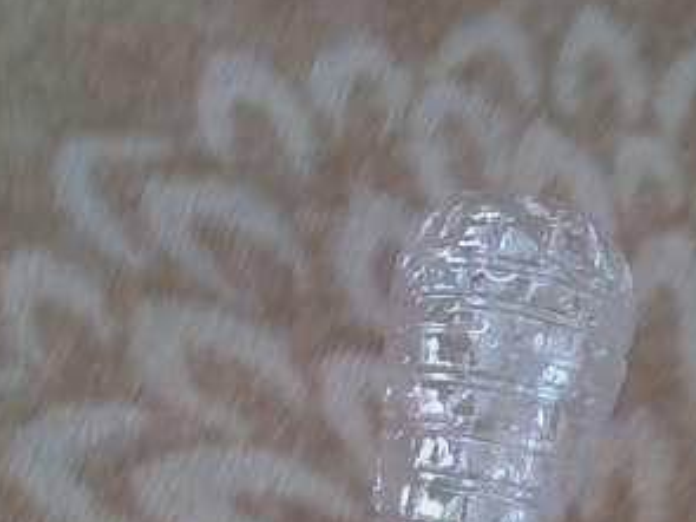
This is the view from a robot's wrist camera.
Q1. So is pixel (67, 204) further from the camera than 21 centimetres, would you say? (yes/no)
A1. Yes

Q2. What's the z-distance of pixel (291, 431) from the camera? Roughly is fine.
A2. 28 centimetres

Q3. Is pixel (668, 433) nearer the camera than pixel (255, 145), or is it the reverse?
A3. Pixel (668, 433)

